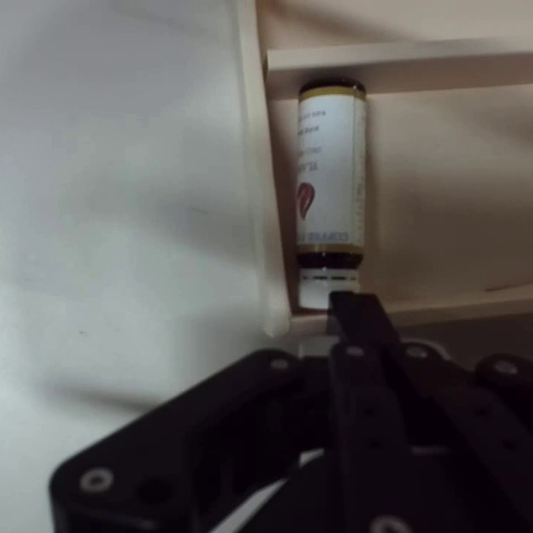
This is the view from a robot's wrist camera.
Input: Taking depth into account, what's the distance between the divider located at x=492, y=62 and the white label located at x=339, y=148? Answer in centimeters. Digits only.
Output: 7.0
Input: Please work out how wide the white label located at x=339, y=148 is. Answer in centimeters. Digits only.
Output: 2.4
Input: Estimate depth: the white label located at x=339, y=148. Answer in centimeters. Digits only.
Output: 19.1
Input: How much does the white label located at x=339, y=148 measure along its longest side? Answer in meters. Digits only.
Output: 0.053
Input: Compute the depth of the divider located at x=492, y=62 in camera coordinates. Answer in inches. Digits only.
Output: 8.0
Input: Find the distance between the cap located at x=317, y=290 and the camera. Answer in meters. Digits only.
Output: 0.190
